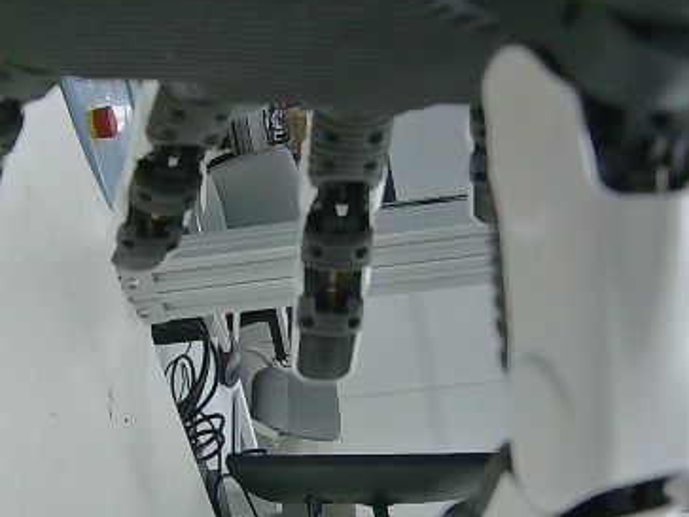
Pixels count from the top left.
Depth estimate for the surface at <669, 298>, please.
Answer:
8.2 cm or so.
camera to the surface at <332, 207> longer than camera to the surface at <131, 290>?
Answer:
no
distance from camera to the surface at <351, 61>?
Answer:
Somewhere near 9.4 cm.
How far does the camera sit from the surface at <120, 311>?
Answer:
I'd say 63.9 cm.
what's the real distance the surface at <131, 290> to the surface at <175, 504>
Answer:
I get 20.9 cm.
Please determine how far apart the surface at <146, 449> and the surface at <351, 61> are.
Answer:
Somewhere around 61.6 cm.
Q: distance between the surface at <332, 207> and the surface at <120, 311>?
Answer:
~46.2 cm
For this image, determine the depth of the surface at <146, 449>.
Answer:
66.6 cm from the camera.
